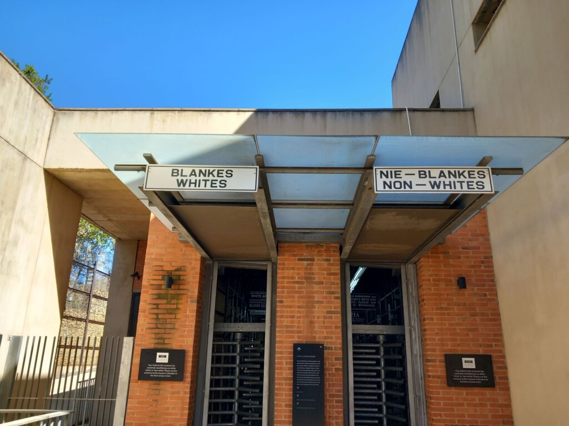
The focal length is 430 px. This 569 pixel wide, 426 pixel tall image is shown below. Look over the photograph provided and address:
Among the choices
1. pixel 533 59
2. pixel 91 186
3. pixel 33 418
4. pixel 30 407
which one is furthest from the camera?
pixel 91 186

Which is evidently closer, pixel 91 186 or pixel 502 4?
pixel 502 4

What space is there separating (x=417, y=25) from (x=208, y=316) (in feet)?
31.0

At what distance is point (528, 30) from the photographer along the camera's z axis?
19.1ft

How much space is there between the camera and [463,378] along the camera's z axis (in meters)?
6.43

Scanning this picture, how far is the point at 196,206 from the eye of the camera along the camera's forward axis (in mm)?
5148

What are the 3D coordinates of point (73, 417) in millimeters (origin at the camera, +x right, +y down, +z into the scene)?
(-3354, 3248, 6793)

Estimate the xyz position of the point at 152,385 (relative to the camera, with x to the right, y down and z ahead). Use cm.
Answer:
(-202, 265, 656)

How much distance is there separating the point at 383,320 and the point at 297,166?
4.33 metres

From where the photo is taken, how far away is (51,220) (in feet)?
26.8

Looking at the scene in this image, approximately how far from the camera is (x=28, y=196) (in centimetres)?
745

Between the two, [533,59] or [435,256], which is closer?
[533,59]

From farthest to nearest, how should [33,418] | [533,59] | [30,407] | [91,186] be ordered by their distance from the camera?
[91,186] → [30,407] → [533,59] → [33,418]

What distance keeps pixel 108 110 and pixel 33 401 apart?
521 cm

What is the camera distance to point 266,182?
4820 millimetres

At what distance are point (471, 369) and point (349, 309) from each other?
2.03 metres

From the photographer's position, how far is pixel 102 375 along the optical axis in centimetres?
691

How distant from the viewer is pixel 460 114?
7898 mm

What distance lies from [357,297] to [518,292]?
2521mm

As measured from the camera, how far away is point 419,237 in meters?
6.05

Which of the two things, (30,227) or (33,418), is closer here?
(33,418)

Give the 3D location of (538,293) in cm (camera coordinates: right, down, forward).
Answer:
(331, 105, 559)

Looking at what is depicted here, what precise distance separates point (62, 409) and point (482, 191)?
21.0 ft
